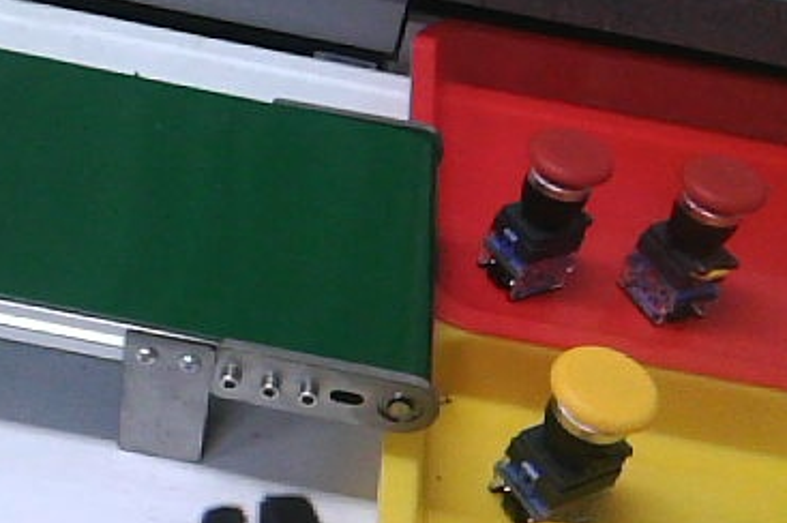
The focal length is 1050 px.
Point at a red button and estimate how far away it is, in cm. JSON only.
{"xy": [571, 159], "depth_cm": 45.9}
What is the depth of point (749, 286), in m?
0.53
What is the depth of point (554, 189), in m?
0.46
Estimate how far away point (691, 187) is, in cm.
46.0
